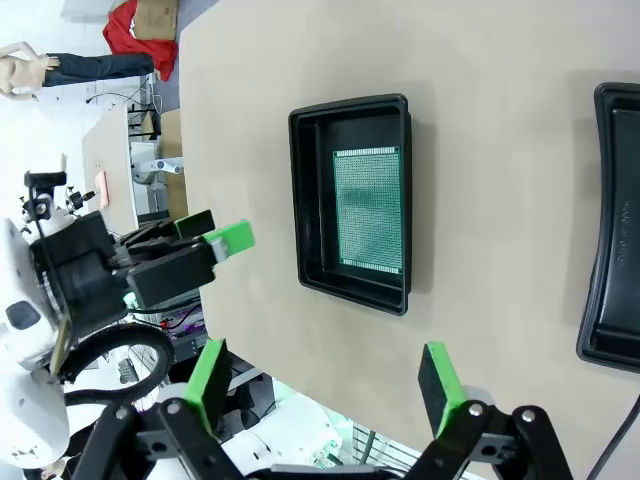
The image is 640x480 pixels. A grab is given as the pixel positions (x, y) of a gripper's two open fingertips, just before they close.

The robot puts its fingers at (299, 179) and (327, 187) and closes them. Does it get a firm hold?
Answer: Yes

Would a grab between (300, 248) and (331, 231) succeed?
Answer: Yes

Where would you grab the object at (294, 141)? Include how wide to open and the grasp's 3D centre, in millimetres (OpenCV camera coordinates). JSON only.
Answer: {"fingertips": [[343, 303], [347, 261]], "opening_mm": 49, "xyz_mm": [27, 36, 378]}

